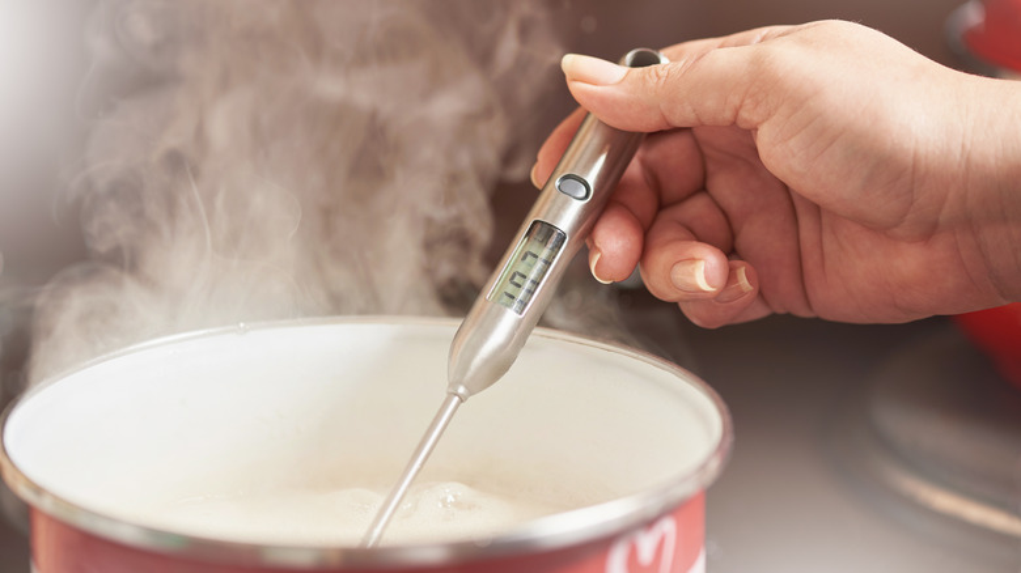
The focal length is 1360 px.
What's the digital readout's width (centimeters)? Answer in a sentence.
From the image, the width of the digital readout is estimated at 1.2 cm.
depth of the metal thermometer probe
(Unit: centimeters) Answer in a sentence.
Looking through the camera, the metal thermometer probe is about 40.5 cm away.
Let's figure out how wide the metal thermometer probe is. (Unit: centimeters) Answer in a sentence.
The real width of the metal thermometer probe is roughly 1.7 cm.
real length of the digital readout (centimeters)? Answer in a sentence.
The actual length of the digital readout is close to 2.8 cm.
